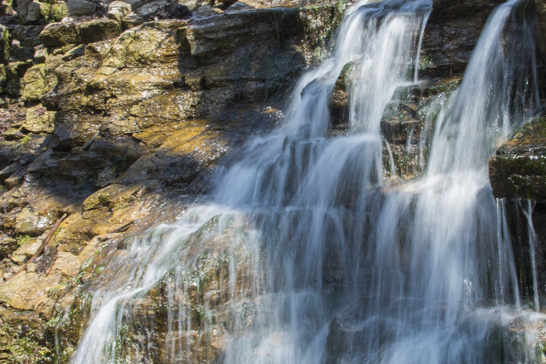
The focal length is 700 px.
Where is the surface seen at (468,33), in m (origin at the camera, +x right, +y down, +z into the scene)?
(2.16, -1.64, 7.57)

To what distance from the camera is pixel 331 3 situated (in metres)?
9.14

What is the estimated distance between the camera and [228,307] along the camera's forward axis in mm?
6132

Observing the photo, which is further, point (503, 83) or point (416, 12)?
point (416, 12)

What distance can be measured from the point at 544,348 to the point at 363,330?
4.68 ft

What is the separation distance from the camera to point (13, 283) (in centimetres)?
729

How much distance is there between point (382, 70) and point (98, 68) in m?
3.92

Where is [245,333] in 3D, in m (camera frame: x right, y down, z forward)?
(-0.23, 1.28, 5.99)

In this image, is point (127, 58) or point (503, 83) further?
point (127, 58)

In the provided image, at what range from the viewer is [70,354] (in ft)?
20.8

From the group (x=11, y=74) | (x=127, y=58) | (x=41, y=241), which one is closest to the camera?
(x=41, y=241)

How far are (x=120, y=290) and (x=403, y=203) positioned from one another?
269 centimetres

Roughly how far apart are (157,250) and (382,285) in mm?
2157

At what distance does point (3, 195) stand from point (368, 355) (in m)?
5.45

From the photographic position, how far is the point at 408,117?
6.98 metres

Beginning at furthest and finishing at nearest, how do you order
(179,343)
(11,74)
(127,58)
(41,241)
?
(11,74) > (127,58) > (41,241) > (179,343)

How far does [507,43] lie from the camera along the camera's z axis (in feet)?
22.4

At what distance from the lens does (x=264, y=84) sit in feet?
29.8

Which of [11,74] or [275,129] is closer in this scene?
[275,129]

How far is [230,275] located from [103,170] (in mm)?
3159

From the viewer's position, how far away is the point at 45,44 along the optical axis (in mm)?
11432

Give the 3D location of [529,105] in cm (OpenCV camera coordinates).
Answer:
(245, -73, 653)

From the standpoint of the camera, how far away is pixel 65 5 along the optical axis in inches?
510
